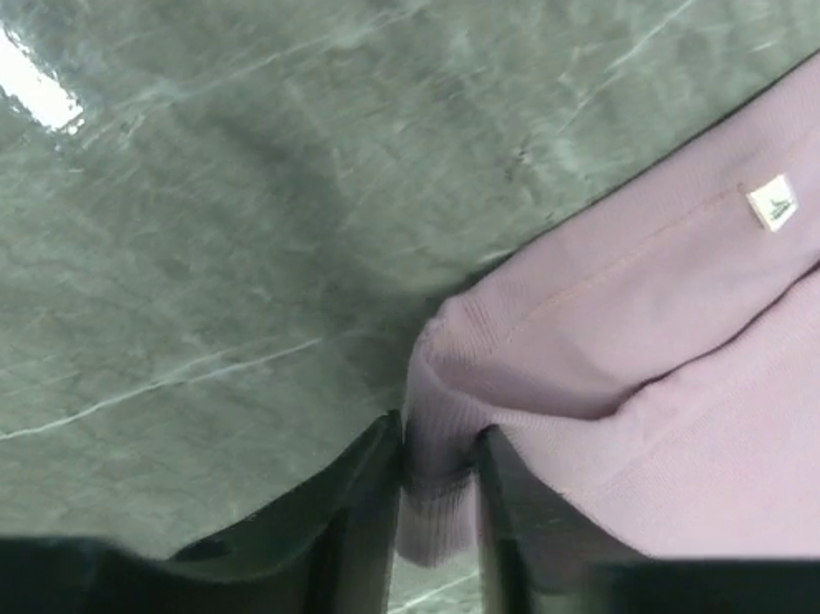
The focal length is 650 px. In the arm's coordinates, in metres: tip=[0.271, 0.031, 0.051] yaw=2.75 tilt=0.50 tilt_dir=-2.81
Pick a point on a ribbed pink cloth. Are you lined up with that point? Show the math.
Ribbed pink cloth: at (724, 384)
Going straight down, the gripper lands at: (404, 374)
Error right in the picture ≈ 0.121 m
Error up in the picture ≈ -0.038 m
Picture right, in the arm's axes = (cos(yaw), sin(yaw)) = (cos(2.75), sin(2.75)) = (-0.924, 0.382)
Picture up, in the arm's axes = (-sin(yaw), cos(yaw)) = (-0.382, -0.924)
Move = error right · picture right + error up · picture up = 0.121 · (-0.924, 0.382) + (-0.038) · (-0.382, -0.924) = (-0.097, 0.081) m
New position = tip + move = (0.271, 0.031) + (-0.097, 0.081) = (0.174, 0.112) m
Distance to move = √((-0.097)² + 0.081²) = 0.126 m
Lined up (within 0.02 m)? 0.126 ≥ 0.02, so no
